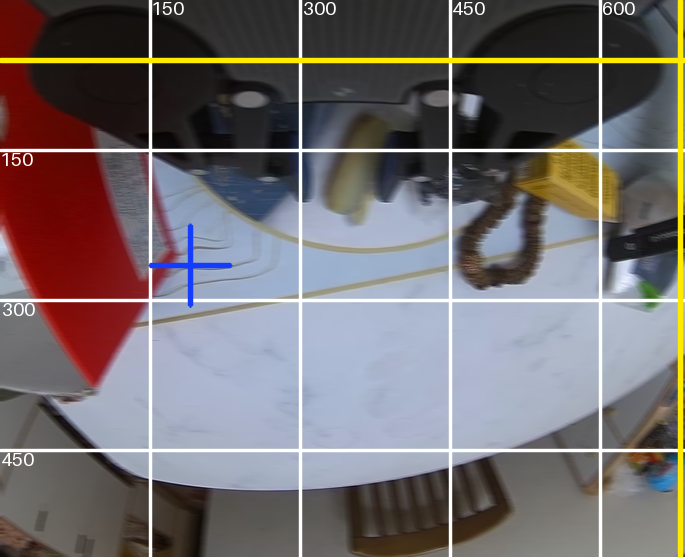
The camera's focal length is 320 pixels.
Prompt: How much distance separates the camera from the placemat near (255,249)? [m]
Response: It's about 0.184 meters away.

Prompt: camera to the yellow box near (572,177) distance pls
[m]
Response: It's roughly 0.136 meters from the lens.

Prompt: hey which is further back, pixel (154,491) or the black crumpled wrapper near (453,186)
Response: The farther one is pixel (154,491).

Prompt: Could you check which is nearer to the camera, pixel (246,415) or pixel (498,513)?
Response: Pixel (246,415) is closest.

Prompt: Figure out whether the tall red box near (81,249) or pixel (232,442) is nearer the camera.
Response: The nearer one is the tall red box near (81,249).

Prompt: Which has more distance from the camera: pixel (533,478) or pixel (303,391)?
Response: Pixel (533,478) is further away.

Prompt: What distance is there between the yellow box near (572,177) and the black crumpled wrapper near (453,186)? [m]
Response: 0.069 meters

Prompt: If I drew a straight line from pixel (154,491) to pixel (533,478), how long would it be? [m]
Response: About 2.585 meters.

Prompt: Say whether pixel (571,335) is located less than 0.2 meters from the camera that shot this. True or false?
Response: false

